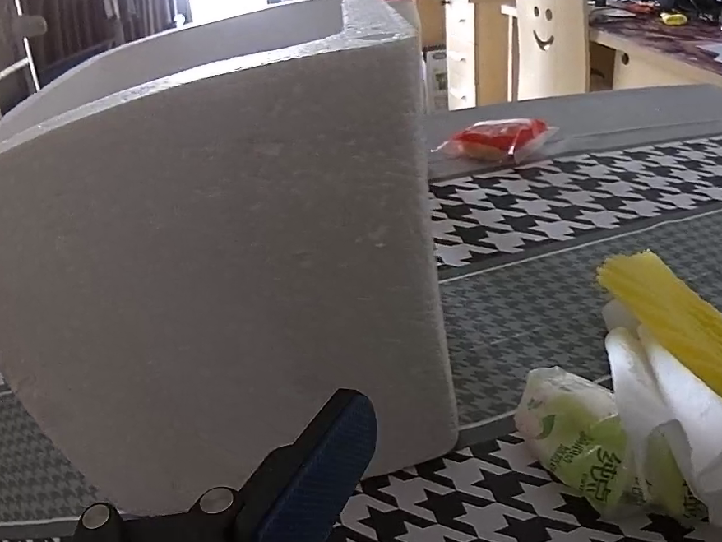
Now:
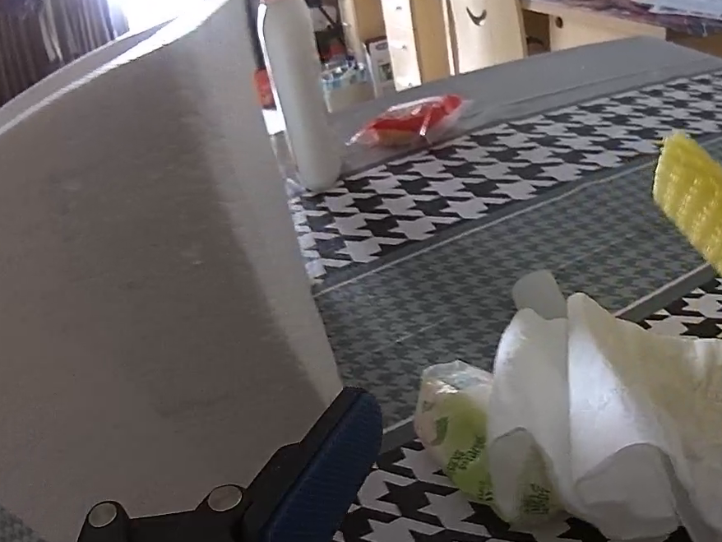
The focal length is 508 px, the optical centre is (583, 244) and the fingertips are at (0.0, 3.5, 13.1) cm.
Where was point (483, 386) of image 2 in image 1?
[589, 391]
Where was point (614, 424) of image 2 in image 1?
[719, 427]
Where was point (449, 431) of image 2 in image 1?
[555, 427]
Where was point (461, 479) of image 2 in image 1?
[564, 471]
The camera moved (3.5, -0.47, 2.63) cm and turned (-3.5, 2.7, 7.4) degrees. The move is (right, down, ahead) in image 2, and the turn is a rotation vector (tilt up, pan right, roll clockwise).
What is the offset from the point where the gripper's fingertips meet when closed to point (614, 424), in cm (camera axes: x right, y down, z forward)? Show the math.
Same point in image 1: (719, 427)
Lens distortion: too large to triangulate
Depth ≈ 11.7 cm
Right of the camera ≈ 0.7 cm
Down from the camera ≈ 4.3 cm
From the fingertips = (right, down, depth) - fingertips = (0.7, 4.3, 11.7) - (0.0, 3.5, 13.1) = (0.7, 0.8, -1.4) cm
Between the fingers? yes
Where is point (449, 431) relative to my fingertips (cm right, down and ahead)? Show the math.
Same point in image 1: (555, 427)
Lens distortion: too large to triangulate
Depth ≈ 15.9 cm
Right of the camera ≈ -4.5 cm
Down from the camera ≈ 6.3 cm
From the fingertips = (right, down, depth) - fingertips = (-4.5, 6.3, 15.9) - (0.0, 3.5, 13.1) = (-4.5, 2.8, 2.8) cm
Between the fingers? no
